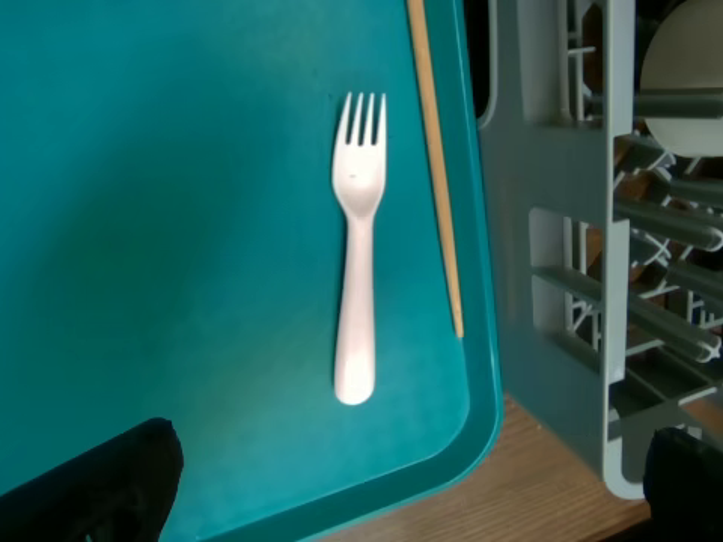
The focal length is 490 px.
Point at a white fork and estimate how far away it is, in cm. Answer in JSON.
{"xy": [360, 155], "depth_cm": 22.7}
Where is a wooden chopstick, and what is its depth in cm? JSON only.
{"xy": [451, 283], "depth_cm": 26.7}
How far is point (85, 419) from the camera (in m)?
0.230
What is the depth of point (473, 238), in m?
0.252
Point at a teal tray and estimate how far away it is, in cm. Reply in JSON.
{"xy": [136, 217], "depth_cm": 21.0}
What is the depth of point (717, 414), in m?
0.261
